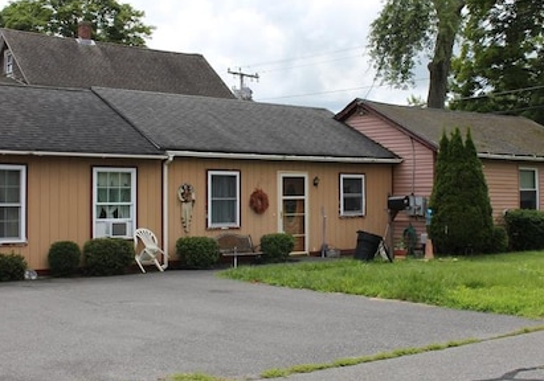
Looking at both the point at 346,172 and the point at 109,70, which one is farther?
the point at 109,70

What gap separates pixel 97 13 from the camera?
4799 cm

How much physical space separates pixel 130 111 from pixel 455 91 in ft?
83.6

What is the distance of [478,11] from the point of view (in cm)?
3986

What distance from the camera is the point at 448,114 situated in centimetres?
2698

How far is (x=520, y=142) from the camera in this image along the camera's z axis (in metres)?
26.1

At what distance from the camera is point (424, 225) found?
22635mm

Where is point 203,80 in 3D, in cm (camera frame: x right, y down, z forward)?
(-316, -508, 3727)

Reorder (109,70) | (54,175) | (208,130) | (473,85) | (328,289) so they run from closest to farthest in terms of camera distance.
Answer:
(328,289)
(54,175)
(208,130)
(109,70)
(473,85)

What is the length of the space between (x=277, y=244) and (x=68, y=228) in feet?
17.1

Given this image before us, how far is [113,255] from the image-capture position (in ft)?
57.1

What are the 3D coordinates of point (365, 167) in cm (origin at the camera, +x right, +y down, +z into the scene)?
(267, -66, 2314)

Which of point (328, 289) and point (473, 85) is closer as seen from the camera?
point (328, 289)

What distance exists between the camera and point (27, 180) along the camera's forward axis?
1685 cm

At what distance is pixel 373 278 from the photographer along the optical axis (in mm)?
14943

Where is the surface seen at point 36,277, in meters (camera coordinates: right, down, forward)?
(-4.82, 1.77, 16.75)

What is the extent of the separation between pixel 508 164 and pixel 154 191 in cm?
1132

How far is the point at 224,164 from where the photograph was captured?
20007 mm

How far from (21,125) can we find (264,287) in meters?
6.67

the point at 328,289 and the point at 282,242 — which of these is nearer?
the point at 328,289

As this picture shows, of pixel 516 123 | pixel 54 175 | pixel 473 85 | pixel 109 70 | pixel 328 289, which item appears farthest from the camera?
pixel 473 85

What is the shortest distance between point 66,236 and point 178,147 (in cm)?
330

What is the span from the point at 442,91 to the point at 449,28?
9.57 feet
